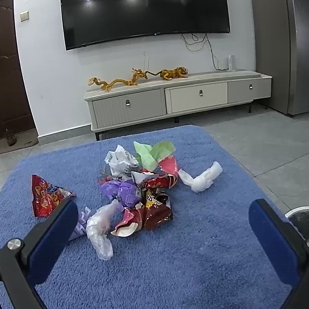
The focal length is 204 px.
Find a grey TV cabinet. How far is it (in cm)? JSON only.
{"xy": [180, 103], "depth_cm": 172.6}
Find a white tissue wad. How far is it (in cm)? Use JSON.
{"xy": [201, 177], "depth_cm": 34.9}
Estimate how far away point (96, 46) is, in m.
1.57
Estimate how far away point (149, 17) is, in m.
1.54
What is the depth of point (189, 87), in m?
1.69
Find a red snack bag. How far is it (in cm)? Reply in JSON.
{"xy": [47, 195], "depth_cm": 31.9}
